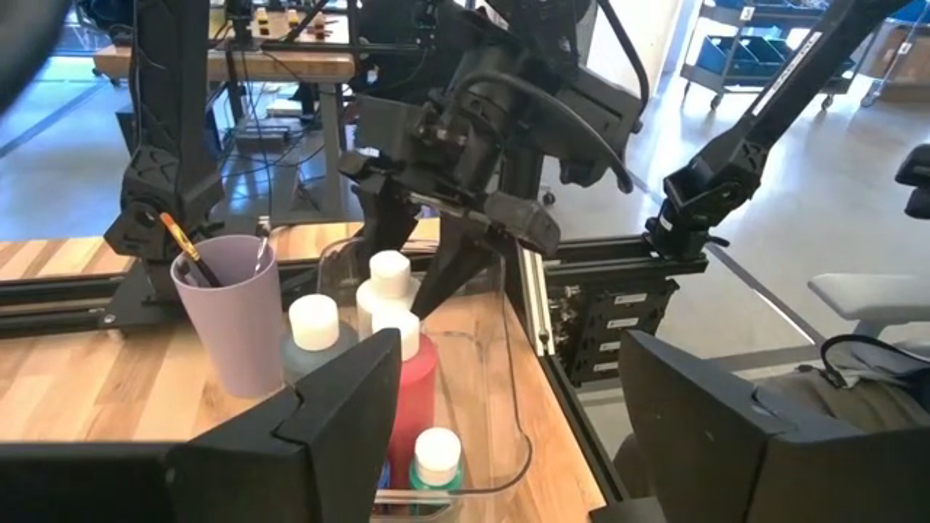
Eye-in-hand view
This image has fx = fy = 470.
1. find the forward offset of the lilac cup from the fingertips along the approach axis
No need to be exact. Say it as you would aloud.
two hundred thirty-three millimetres
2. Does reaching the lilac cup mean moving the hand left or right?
left
